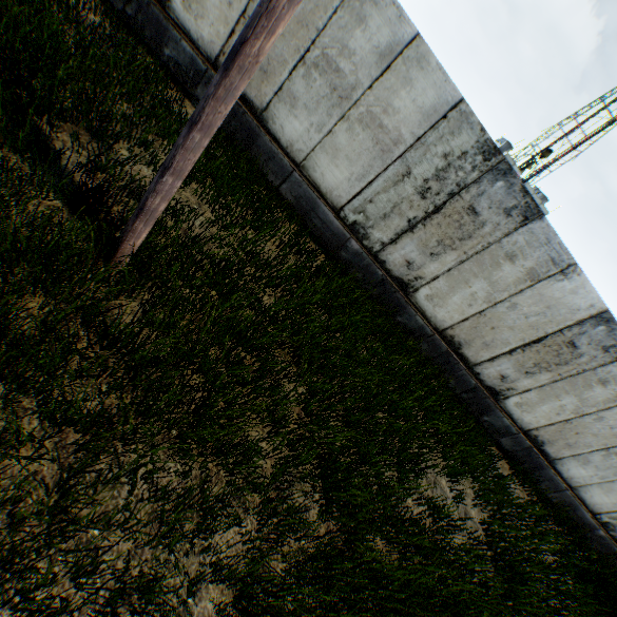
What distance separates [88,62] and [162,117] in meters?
1.14

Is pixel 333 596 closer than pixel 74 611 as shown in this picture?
No

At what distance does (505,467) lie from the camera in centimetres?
904

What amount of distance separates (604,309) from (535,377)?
2.05m

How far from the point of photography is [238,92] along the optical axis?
2.63m

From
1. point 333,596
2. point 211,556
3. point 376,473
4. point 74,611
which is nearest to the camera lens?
point 74,611

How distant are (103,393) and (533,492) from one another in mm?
11425

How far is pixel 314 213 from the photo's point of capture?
739 cm

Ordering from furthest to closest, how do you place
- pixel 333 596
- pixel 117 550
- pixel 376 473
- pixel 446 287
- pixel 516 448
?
pixel 516 448 > pixel 446 287 > pixel 376 473 > pixel 333 596 > pixel 117 550

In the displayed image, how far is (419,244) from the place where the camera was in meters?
7.08

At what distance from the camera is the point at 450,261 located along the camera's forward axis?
706 centimetres

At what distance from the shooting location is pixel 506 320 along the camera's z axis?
7334 millimetres

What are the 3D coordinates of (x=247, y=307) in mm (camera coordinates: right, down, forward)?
(-862, -10, 4752)

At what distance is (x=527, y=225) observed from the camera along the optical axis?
6301mm

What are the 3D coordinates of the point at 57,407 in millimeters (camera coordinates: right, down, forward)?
(-2062, 817, 2760)

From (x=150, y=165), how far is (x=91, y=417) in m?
3.88

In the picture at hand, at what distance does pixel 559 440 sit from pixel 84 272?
10682 millimetres

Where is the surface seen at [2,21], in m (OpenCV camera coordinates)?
(-3.77, -3.53, 4.23)

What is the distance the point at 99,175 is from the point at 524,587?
9701 mm

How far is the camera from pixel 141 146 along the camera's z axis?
525cm

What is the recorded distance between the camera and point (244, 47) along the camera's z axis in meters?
2.40

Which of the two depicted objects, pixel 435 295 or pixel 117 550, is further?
pixel 435 295
